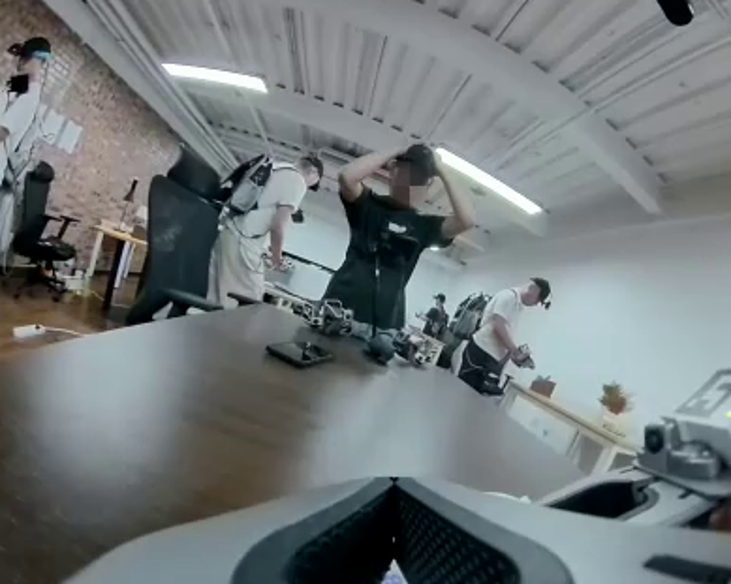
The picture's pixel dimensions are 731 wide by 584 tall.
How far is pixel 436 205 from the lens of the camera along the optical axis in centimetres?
483.8

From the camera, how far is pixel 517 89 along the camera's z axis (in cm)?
165.8

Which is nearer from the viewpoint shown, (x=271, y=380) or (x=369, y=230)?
(x=271, y=380)

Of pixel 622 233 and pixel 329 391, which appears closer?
pixel 329 391

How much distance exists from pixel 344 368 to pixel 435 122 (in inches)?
123.95

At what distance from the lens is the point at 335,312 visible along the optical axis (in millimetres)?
826

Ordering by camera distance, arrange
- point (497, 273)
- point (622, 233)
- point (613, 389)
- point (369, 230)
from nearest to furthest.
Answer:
1. point (369, 230)
2. point (613, 389)
3. point (622, 233)
4. point (497, 273)

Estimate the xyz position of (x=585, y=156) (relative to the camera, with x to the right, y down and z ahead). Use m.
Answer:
(2.044, -1.372, 2.191)

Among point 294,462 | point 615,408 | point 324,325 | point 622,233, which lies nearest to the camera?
point 294,462

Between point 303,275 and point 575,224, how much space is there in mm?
3150

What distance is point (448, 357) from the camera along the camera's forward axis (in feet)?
12.849

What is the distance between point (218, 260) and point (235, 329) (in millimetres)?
1360

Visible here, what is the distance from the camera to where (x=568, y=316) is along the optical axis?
2664mm

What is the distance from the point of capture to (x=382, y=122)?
3254mm

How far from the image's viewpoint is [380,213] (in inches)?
45.24

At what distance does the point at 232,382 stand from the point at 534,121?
3.015 metres

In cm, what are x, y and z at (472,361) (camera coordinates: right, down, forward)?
(84.5, 53.8, 208.9)

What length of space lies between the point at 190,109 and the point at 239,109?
694 mm

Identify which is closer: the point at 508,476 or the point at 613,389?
the point at 508,476

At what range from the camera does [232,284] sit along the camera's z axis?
1.715 metres

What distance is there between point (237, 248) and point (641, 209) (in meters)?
3.500

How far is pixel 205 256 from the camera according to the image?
1.316 meters

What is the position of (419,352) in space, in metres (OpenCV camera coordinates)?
(0.187, 0.206, 0.947)
